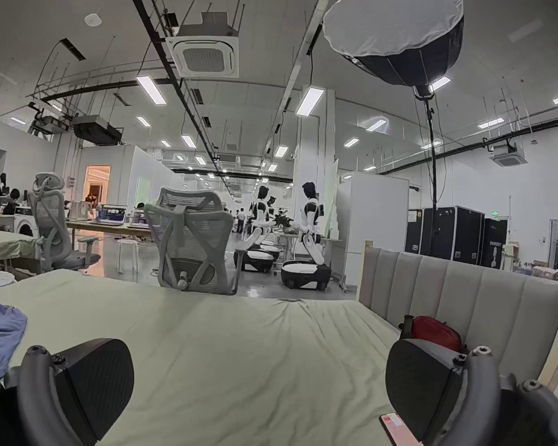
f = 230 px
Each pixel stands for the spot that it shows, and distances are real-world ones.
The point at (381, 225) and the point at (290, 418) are 328.7 cm apart.
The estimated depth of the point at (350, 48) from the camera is 88.2 cm.
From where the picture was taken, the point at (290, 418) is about 38.7 cm away.
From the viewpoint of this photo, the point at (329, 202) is 390.4 cm away.
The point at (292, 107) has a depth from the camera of 665.7 cm.
